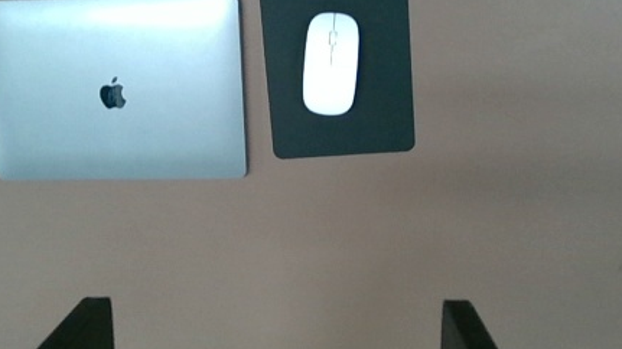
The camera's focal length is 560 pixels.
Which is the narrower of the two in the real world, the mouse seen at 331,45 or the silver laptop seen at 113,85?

The mouse.

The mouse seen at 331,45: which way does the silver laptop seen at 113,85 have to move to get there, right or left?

Right.

